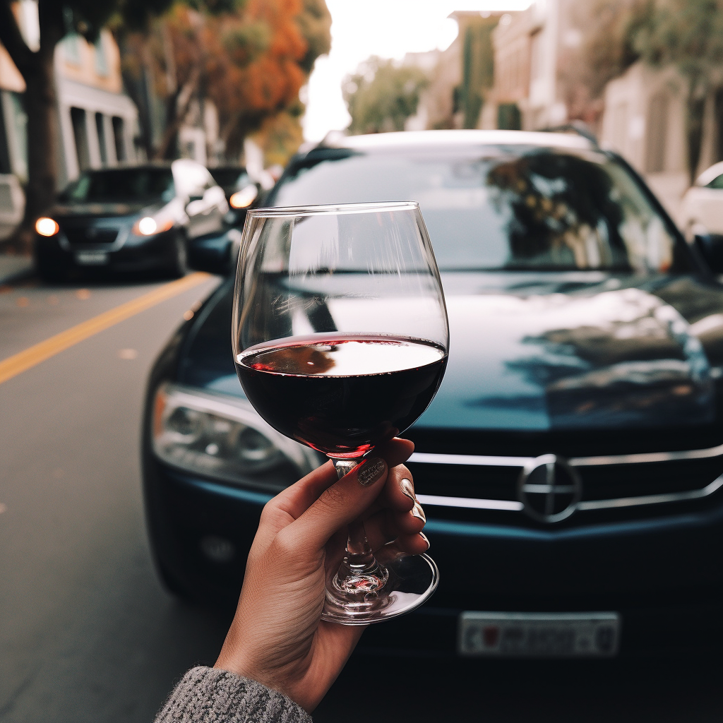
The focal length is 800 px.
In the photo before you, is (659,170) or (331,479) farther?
(659,170)

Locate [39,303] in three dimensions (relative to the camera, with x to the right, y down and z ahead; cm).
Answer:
(-365, -65, 909)

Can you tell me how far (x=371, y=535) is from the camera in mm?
1364

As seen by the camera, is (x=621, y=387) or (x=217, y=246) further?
(x=217, y=246)

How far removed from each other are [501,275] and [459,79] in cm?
7404

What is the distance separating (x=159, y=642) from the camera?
2531 millimetres

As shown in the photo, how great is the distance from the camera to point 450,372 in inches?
82.7

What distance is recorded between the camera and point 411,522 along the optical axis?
1271 mm

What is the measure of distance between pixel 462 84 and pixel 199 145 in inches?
916

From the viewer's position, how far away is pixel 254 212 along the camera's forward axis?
1.07 m

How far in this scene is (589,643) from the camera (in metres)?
2.01

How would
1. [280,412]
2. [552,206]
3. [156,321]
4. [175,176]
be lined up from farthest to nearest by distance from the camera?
[175,176] > [156,321] > [552,206] > [280,412]

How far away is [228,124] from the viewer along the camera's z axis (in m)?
41.3

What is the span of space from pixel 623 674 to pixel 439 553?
77cm

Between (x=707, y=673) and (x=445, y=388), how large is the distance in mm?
1140

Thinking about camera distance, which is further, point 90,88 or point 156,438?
point 90,88

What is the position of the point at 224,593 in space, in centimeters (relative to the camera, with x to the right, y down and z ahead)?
(-38, 64, 222)

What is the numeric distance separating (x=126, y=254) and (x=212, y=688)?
9.74 meters

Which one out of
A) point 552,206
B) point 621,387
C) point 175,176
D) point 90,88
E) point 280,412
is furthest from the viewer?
point 90,88

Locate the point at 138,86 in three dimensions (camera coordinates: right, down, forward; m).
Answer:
(-8.19, -10.10, 29.45)

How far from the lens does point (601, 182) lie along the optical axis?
129 inches

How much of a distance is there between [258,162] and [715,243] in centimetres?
7326

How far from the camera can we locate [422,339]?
3.52 ft
